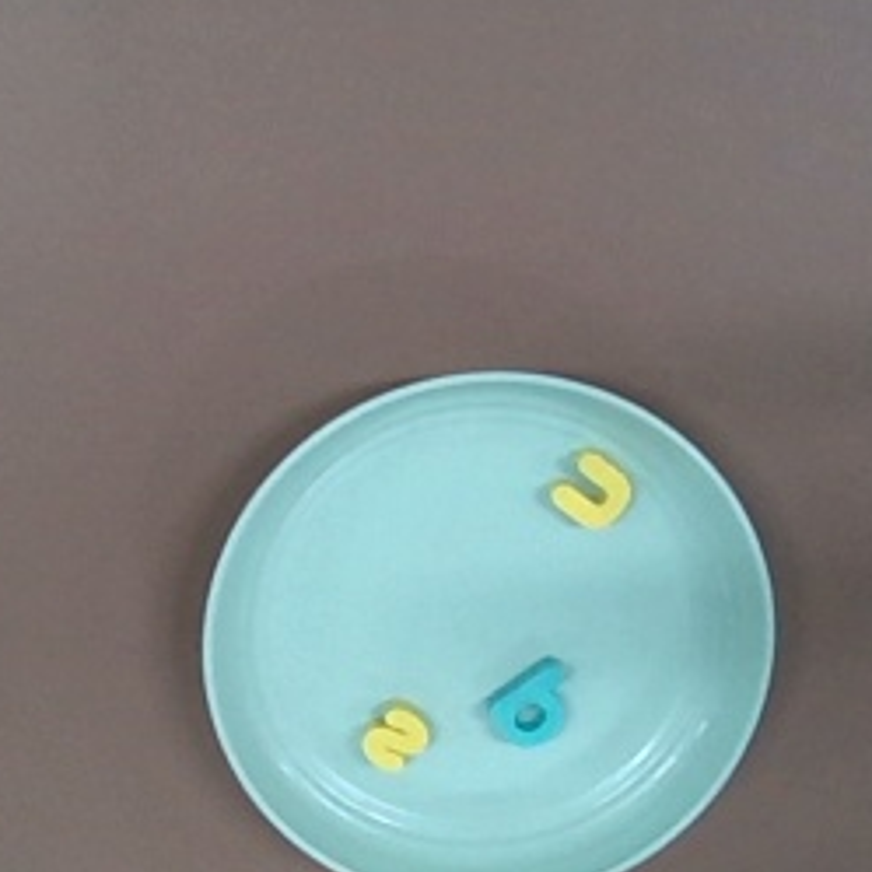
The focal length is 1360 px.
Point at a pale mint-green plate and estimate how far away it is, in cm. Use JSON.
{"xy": [404, 565], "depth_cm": 48.2}
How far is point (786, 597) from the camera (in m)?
0.490
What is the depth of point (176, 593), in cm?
48.7
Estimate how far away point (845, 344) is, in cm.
46.6
